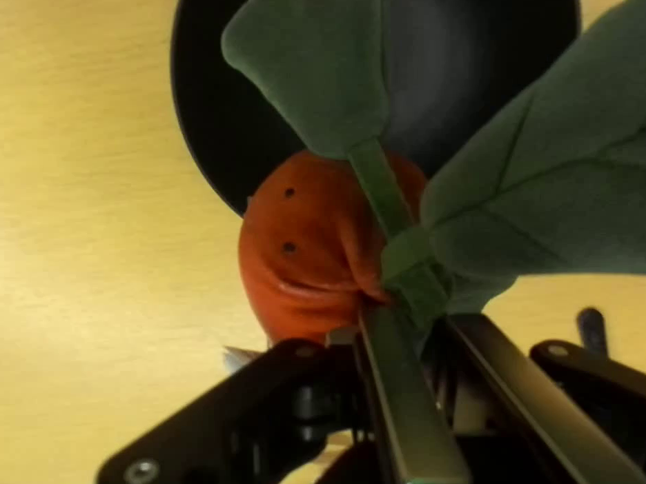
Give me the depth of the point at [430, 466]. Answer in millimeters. 75 mm
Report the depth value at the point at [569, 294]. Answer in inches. 13.7 in
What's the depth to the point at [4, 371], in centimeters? 40.0 cm
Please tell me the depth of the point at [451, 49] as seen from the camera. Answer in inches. 10.6 in
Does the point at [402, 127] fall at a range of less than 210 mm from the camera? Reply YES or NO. NO
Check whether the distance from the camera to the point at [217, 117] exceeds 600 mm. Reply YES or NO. NO
